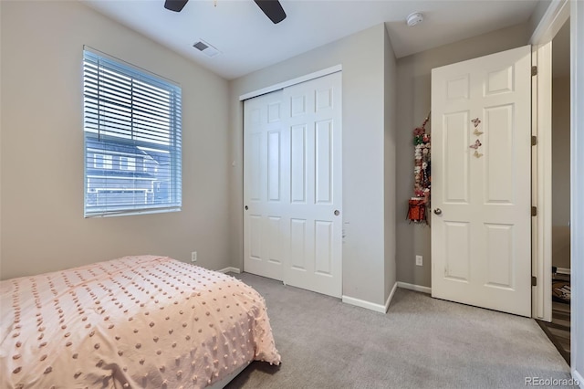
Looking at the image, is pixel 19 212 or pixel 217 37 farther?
pixel 217 37

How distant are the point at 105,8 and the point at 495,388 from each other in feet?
12.8

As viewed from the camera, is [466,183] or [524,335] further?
[466,183]

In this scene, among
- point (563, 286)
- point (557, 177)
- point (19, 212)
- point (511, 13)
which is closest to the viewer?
point (19, 212)

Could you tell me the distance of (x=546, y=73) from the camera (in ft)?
6.61

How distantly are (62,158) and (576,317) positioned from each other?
3.64m

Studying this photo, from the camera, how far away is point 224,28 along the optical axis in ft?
7.46

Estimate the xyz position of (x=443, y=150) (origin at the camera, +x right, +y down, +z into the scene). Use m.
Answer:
(1.56, -0.45, 2.43)

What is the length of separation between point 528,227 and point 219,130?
3.46 metres

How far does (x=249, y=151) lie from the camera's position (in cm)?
323

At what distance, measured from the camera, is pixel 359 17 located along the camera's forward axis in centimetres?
213

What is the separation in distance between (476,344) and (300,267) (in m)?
1.65

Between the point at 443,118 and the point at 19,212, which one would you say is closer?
the point at 19,212

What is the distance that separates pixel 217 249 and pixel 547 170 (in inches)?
138

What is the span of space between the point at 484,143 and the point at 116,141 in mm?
3465

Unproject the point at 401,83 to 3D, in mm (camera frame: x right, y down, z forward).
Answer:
(1283, -1304, 2777)

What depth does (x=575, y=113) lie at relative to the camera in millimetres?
1394

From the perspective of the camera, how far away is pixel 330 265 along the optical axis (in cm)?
255

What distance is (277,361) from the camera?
1.47m

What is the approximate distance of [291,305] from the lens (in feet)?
7.66

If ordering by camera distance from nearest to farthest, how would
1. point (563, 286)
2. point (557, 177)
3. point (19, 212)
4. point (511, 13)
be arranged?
point (19, 212) → point (511, 13) → point (563, 286) → point (557, 177)

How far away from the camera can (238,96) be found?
326 centimetres

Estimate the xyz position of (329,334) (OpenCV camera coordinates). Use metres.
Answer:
(0.30, 1.09, 1.85)
